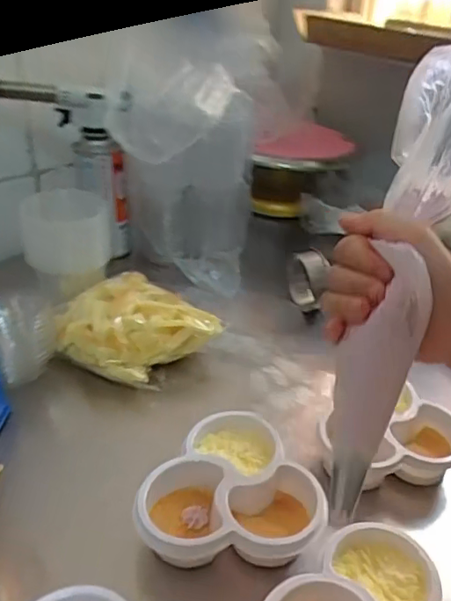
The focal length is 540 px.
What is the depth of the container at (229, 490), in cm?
44.1
